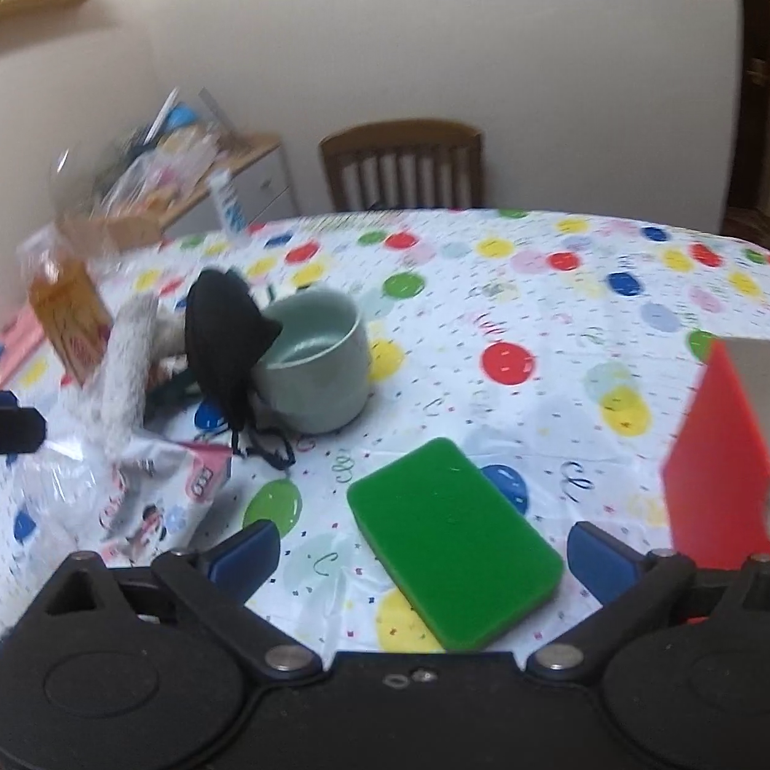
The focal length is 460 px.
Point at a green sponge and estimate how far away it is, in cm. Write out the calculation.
Position in the image: (455, 541)
Edges: (395, 584), (507, 499)
Apparent span = √((507 - 395)² + (584 - 499)²) = 141 px
Actual span ≈ 7.1 cm
Depth = focal length · actual span / apparent span = 460 · 7.1 / 141 = 23.2 cm
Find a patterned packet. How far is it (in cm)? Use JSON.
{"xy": [172, 498], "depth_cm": 24.5}
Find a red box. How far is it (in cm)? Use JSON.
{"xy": [719, 455], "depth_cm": 17.9}
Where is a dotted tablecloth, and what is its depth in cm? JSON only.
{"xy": [559, 319], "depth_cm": 38.1}
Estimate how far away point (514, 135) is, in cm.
100.0
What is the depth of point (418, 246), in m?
0.500
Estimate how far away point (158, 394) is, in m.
0.331
